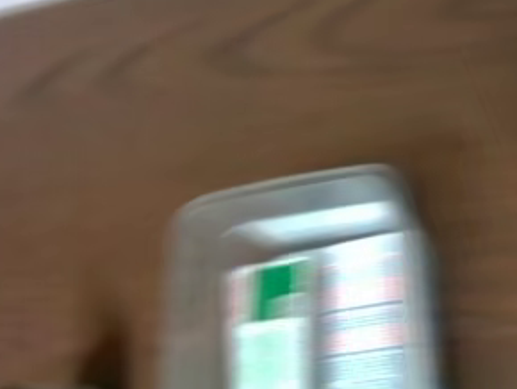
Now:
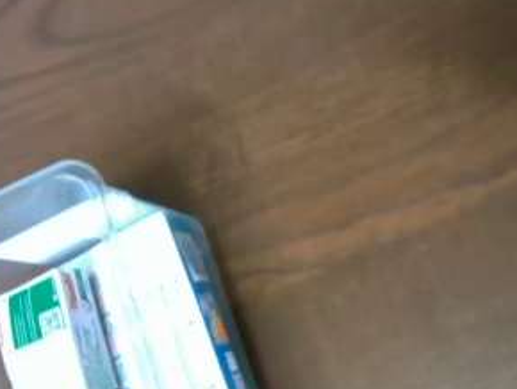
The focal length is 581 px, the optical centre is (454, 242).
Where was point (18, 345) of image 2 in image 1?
[251, 319]
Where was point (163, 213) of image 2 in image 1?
[417, 232]
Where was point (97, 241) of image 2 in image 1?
[344, 239]
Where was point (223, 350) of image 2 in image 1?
[431, 381]
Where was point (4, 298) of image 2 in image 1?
[250, 269]
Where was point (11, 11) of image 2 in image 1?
[301, 11]
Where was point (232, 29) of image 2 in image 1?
[506, 78]
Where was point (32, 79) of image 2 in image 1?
[303, 74]
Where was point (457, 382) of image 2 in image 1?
out of view
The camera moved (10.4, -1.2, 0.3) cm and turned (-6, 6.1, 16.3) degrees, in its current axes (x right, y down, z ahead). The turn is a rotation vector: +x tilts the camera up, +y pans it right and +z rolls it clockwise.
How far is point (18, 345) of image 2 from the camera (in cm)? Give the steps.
Match in image 1: (251, 319)
Lens distortion: too large to triangulate
Depth: about 31.9 cm
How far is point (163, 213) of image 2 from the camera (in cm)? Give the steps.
Match in image 1: (417, 232)
Lens distortion: small
Corrected for the turn = (417, 232) rotated by (6, -6.1, -16.3) degrees = (345, 191)
Shift in x = 345 - 163 = 182 px
Pixels from centre = 345 - 454 = -109 px
Depth = (focal length * move right - pixels from centre * move ahead) / shift = (581 * 10.4 - (-109) * 0.3) / 182 = (6042.4 - (-32.7)) / 182 = 6075.1 / 182 = 33.4 cm
